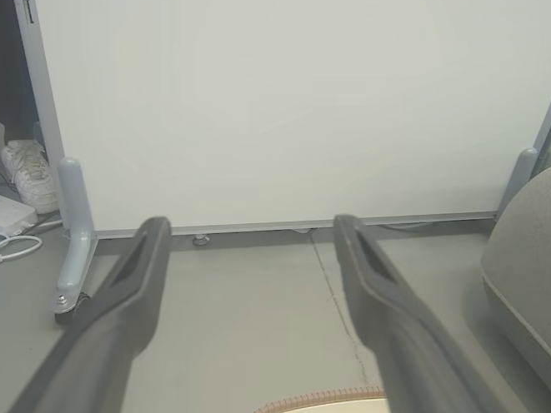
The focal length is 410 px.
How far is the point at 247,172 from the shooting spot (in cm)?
80.9

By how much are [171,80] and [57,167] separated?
26.6cm

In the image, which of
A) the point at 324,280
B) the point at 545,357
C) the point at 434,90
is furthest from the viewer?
the point at 324,280

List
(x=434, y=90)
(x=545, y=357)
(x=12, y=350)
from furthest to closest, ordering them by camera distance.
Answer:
(x=434, y=90) → (x=12, y=350) → (x=545, y=357)

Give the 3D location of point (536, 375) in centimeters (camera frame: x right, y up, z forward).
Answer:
(44.0, -28.7, 69.3)

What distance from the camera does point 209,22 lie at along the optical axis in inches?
25.29

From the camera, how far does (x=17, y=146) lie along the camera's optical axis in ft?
3.38

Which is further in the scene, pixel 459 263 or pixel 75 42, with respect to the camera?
pixel 459 263

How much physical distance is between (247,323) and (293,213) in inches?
10.17

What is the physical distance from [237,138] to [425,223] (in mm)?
559

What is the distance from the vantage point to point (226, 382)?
0.65m

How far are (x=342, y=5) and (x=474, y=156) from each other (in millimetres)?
457

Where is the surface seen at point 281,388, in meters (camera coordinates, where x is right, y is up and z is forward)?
(0.009, -0.288, 0.647)

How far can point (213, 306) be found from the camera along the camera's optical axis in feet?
2.56

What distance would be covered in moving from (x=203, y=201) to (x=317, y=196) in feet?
0.79

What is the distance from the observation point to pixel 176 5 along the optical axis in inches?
24.39

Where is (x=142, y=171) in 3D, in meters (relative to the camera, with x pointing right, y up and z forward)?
(-0.252, 0.067, 0.765)

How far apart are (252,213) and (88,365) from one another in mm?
802

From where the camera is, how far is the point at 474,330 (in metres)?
0.77

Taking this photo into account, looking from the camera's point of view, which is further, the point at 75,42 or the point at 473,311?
the point at 473,311

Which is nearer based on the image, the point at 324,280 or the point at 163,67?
the point at 163,67

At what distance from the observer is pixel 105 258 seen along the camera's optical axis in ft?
2.86

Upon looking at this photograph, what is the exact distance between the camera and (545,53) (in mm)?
792
